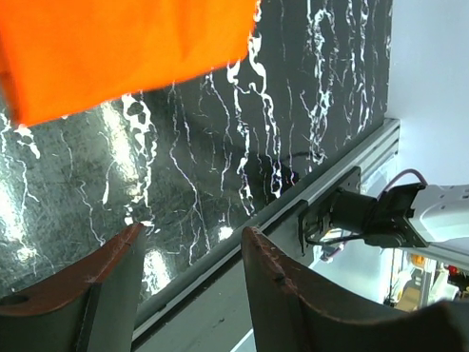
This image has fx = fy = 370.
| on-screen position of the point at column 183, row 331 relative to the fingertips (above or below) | below |
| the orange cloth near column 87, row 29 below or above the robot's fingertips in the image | above |
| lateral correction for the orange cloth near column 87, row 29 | left |
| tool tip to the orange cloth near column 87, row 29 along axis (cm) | 15.0 |
